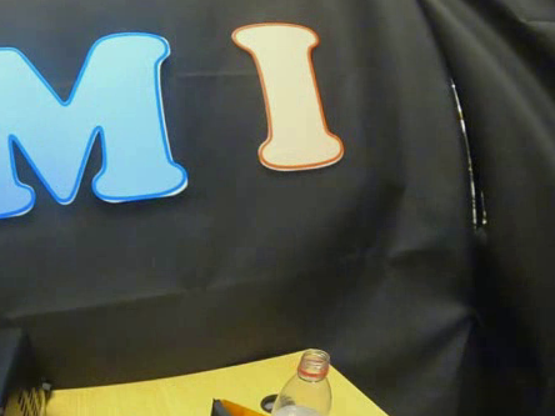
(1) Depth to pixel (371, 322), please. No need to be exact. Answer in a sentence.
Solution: It's roughly 73 cm from the lens.
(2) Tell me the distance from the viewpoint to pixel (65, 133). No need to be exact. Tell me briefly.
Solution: Depth: 48 cm.
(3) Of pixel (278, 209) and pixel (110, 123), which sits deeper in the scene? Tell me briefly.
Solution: Farther: pixel (278, 209)
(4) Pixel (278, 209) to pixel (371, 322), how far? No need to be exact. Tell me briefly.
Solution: Close to 32 cm.
